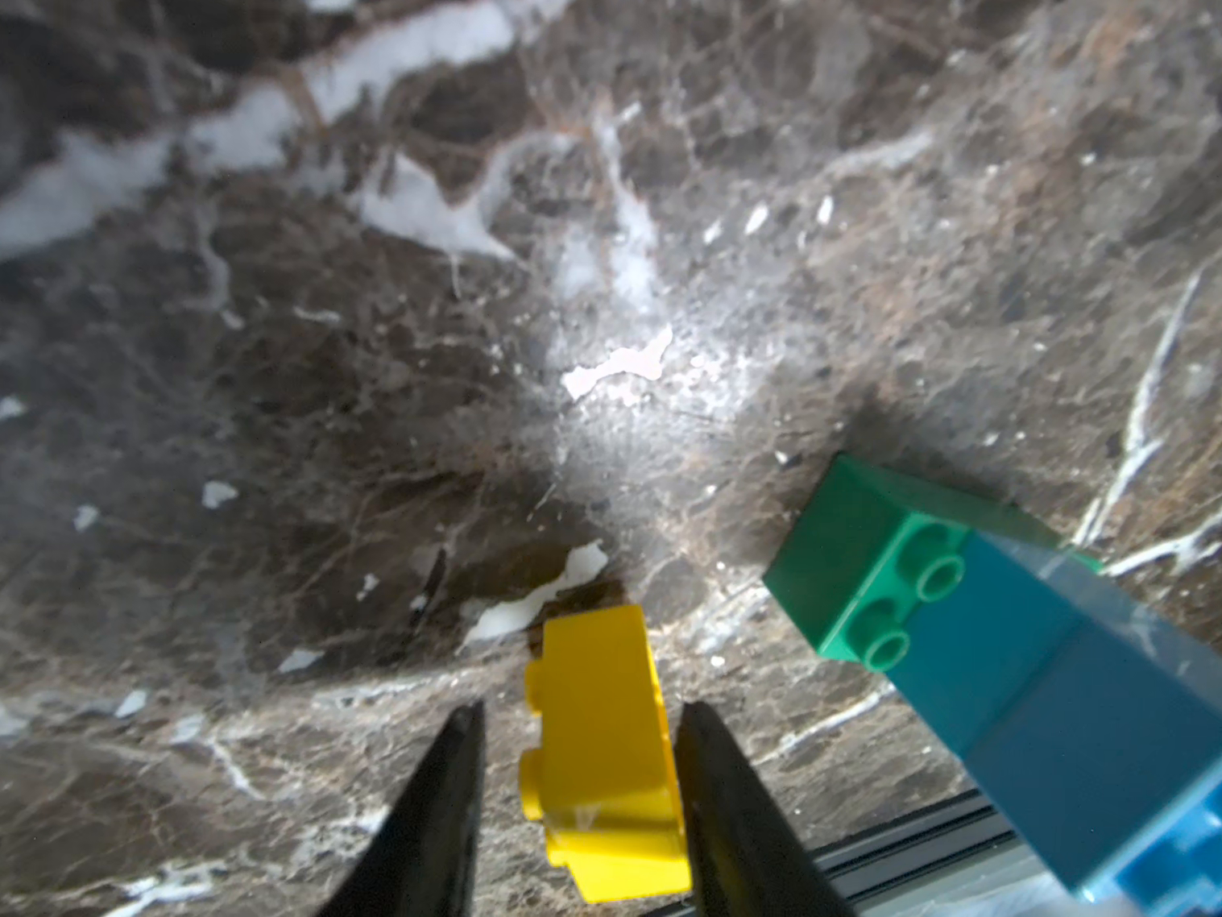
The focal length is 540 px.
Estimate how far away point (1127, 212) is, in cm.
10.0
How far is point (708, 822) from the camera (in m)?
0.076
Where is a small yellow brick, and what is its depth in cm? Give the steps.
Position in the image: (606, 755)
Edges: (519, 770), (672, 746)
Size in the image = √((672 - 519)² + (770 - 746)²) = 155 px
True size ≈ 2.4 cm
Distance from the camera = focal length · true size / size in the image = 540 · 2.4 / 155 = 8.4 cm
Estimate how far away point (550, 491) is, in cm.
9.3
